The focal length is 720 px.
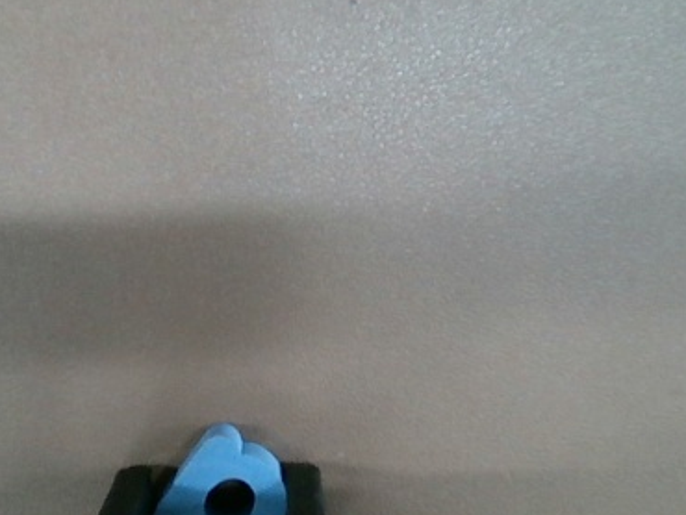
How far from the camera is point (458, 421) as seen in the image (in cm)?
15.8

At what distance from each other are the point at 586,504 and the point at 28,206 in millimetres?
136

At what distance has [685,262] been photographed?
0.159 meters

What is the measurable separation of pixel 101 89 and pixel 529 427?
115 millimetres

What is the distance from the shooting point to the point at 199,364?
0.151m

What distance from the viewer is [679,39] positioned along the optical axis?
153mm

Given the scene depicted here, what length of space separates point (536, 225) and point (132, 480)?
100 mm

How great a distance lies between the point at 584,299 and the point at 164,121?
3.77 inches

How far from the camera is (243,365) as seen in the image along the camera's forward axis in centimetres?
15.2

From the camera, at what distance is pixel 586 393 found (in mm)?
160

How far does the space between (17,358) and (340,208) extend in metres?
0.076

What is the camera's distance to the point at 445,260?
154 millimetres

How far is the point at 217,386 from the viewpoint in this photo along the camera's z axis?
15.2 cm

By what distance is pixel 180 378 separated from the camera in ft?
0.496

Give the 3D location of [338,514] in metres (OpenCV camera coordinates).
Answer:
(-0.001, 0.056, 0.158)

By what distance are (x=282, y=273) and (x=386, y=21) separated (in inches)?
2.20

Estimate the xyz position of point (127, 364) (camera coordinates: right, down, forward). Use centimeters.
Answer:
(-4.6, 2.3, 15.0)

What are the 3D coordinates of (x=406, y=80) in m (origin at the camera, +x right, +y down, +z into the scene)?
(0.013, -0.036, 0.148)
